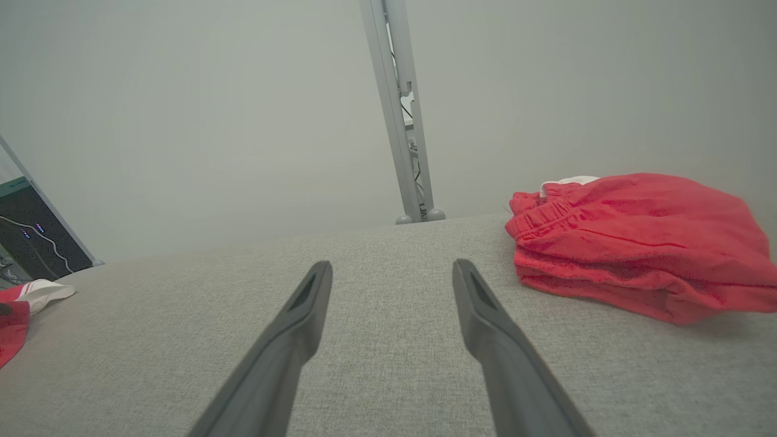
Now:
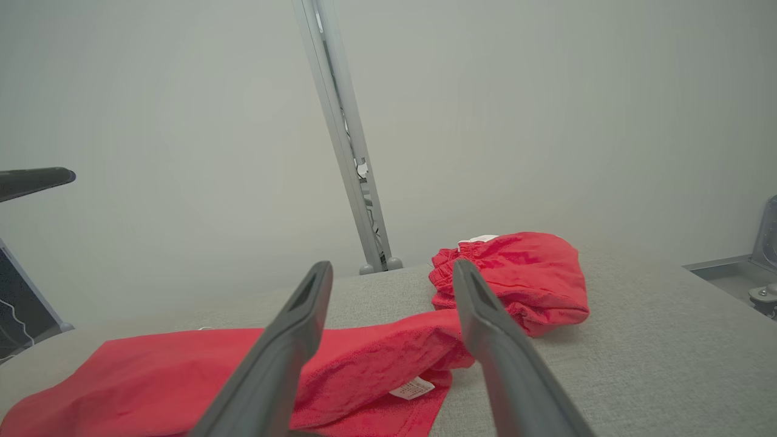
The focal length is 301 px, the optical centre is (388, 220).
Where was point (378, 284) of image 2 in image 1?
[426, 236]
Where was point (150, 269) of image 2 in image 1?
[177, 209]
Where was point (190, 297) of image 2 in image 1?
[217, 240]
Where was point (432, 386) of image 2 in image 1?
hidden
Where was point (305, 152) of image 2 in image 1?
[338, 77]
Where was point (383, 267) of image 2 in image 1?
[424, 219]
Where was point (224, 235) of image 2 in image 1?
[249, 175]
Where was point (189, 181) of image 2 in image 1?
[209, 112]
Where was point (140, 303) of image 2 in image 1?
[169, 244]
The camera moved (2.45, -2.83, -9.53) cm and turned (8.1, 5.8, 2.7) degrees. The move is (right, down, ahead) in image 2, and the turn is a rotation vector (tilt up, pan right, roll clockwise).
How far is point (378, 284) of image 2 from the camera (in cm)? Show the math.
Same point in image 1: (426, 236)
Lens distortion: small
Without the rotation = (426, 236) rotated by (-8.1, -5.8, -2.7) degrees = (397, 278)
Shift in x = 397 - 378 = 19 px
Pixels from centre = 397 - 388 = 9 px
Depth = (focal length * move right - pixels from centre * move ahead) / shift = (301 * 2.45 - 9 * (-9.53)) / 19 = (737.45 - (-85.77)) / 19 = 823.22 / 19 = 43.3 cm
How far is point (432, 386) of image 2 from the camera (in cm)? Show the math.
Same point in image 1: hidden, so can't triangulate
Estimated depth ~ 22.6 cm
